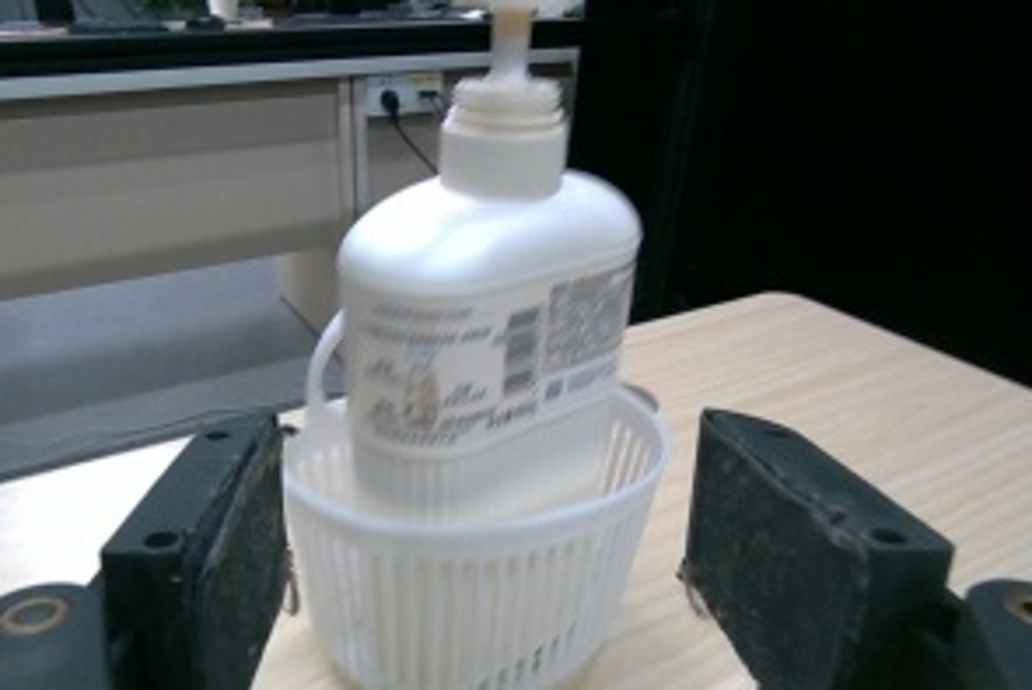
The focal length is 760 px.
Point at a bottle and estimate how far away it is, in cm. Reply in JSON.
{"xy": [488, 260], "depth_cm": 20.3}
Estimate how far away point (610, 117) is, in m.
1.389
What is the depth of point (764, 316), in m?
0.599
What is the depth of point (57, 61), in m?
0.878
